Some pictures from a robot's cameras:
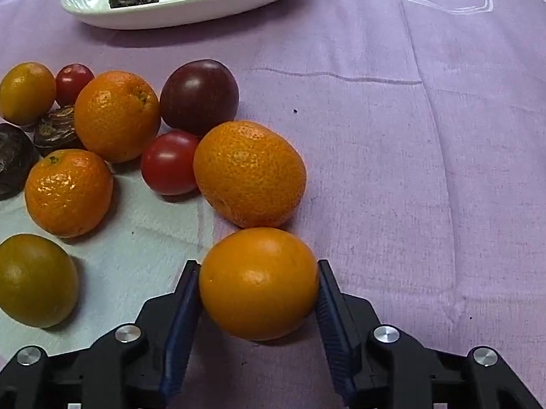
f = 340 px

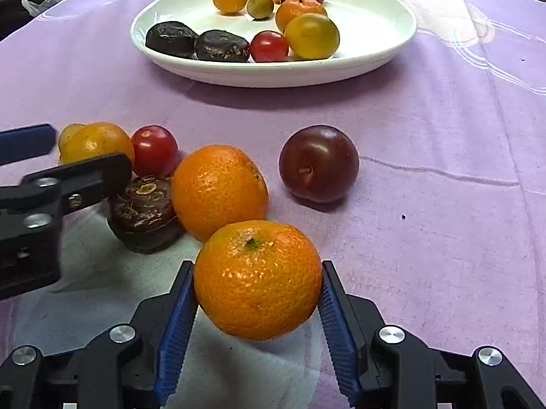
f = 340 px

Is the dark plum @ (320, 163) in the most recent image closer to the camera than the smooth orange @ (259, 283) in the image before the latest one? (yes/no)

no

